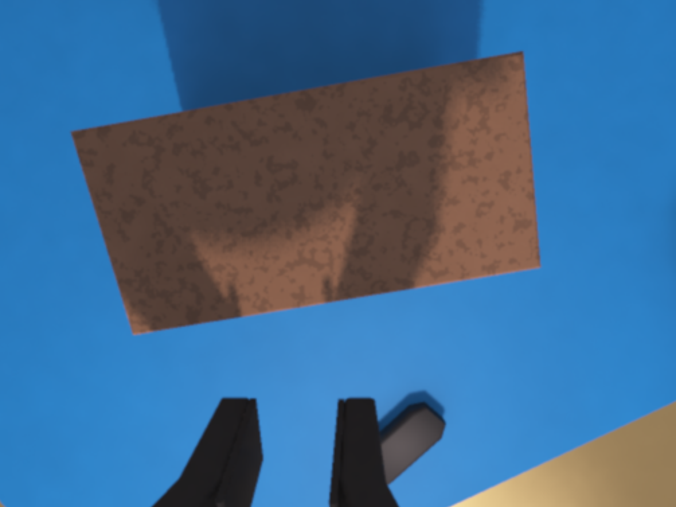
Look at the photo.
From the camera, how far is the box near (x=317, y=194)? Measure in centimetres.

Its depth is about 11.1 cm.

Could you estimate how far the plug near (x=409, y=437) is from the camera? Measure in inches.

Close to 8.4 in.

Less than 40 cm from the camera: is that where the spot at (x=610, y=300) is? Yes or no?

Yes.

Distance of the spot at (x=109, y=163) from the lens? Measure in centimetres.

The camera is 11.0 cm from the spot at (x=109, y=163).

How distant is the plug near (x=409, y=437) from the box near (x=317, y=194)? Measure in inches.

Around 5.7 in, point to point.

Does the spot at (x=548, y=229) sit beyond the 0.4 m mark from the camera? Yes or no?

No.

